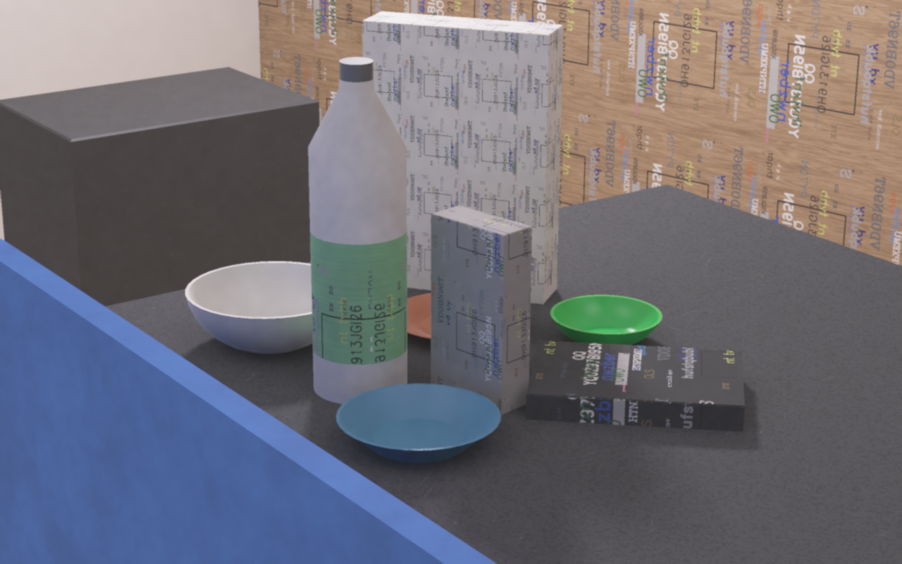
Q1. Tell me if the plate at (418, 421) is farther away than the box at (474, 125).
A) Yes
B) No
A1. B

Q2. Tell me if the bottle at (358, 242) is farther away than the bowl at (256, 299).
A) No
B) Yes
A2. A

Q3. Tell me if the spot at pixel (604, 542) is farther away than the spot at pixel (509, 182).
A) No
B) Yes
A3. A

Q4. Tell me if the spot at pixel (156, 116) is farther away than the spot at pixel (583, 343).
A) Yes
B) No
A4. A

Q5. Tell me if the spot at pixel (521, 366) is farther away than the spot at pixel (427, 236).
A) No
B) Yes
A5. A

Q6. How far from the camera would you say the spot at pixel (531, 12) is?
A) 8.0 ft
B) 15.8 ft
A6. B

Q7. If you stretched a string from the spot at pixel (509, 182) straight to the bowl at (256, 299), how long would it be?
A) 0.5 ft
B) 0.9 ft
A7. B

